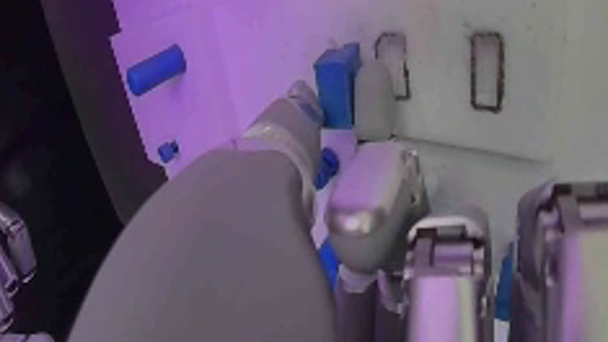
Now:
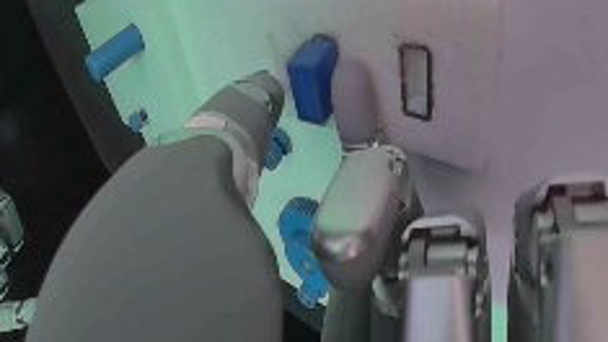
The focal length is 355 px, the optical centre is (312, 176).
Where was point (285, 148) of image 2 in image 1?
[333, 168]
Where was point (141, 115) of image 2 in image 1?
[171, 146]
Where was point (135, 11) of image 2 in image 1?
[179, 32]
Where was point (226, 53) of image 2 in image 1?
[276, 71]
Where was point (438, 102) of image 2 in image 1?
[508, 91]
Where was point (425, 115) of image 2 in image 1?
[494, 106]
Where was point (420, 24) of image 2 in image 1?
[492, 11]
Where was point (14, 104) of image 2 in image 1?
[30, 147]
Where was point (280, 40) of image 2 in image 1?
[343, 45]
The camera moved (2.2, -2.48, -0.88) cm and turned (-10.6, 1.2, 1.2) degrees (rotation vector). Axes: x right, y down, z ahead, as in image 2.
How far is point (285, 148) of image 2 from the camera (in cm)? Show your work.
Same point in image 1: (333, 168)
Lens distortion: small
Corrected for the turn = (333, 168) rotated by (10.6, -1.2, -1.2) degrees = (325, 101)
Shift in y = 101 - 148 = -47 px
Pixels from centre = 101 - 176 = -75 px
Depth = (focal length · move down - pixels from centre · move ahead) / shift = (355 · (-2.48) - (-75) · (-0.88)) / (-47) = (-880.4 - 66) / (-47) = -946.4 / (-47) = 20.1 cm
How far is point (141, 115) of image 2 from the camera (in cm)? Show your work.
Same point in image 1: (171, 146)
Lens distortion: too large to triangulate
Depth ≈ 26.7 cm
